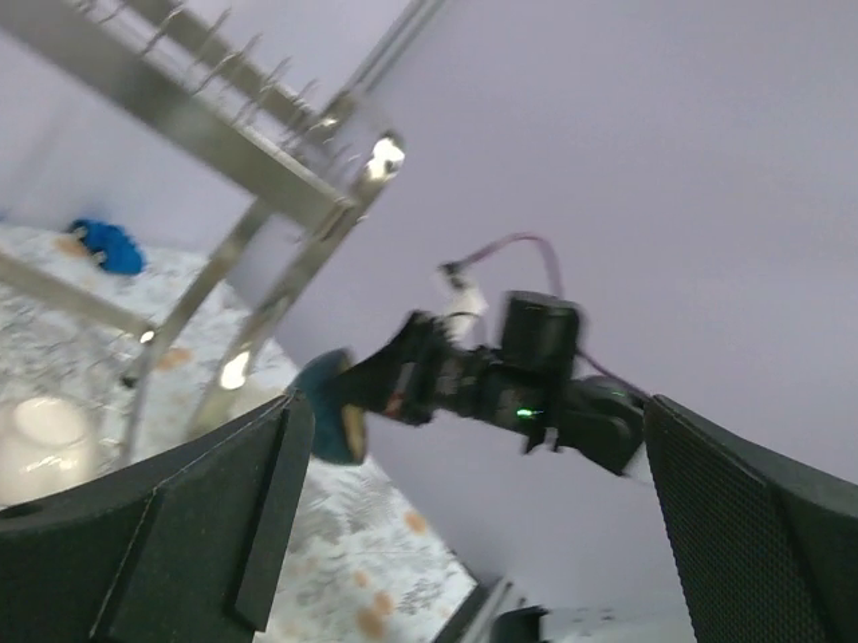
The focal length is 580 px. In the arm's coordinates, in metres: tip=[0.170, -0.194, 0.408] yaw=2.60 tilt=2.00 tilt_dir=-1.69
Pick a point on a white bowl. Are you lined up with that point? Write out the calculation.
White bowl: at (22, 449)
Going straight down, the gripper lands: below the image
Error right in the image ≈ -0.149 m
Error up in the image ≈ 0.221 m
Image right, in the arm's axes = (cos(yaw), sin(yaw)) = (cos(2.60), sin(2.60)) = (-0.857, 0.516)
Image up, in the arm's axes = (-sin(yaw), cos(yaw)) = (-0.516, -0.857)
Move = error right * image right + error up * image up = -0.149 * (-0.857, 0.516) + 0.221 * (-0.516, -0.857) = (0.014, -0.266) m
New position = tip + move = (0.170, -0.194) + (0.014, -0.266) = (0.184, -0.460) m
Distance to move = sqrt(0.014^2 + (-0.266)^2) = 0.266 m
Lined up (within 0.02 m)? 0.266 >= 0.02, so no
